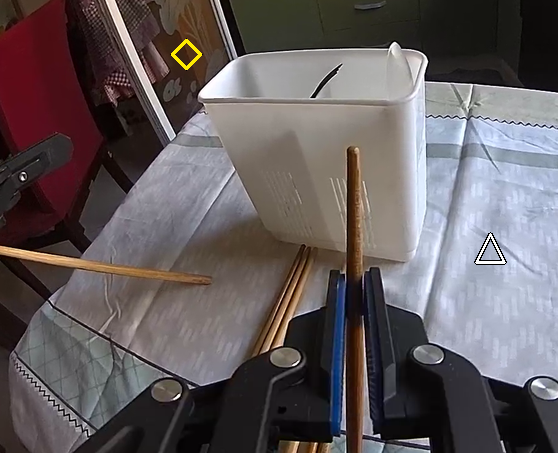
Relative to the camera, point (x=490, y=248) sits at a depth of 27.1 cm.
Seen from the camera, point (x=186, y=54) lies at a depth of 117.9 cm.
